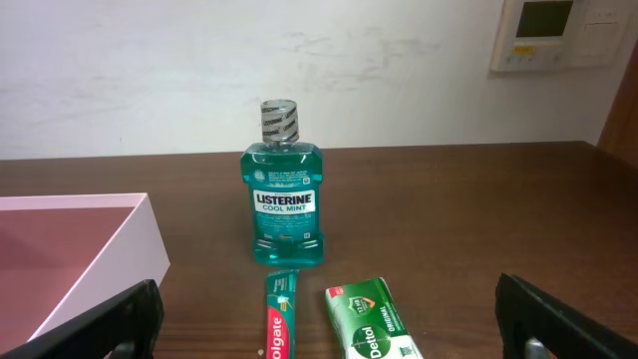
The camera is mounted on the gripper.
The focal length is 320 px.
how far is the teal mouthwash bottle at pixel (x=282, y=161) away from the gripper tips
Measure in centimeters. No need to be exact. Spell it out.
twenty-one centimetres
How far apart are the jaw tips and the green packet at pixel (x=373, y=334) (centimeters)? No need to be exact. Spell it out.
eighteen centimetres
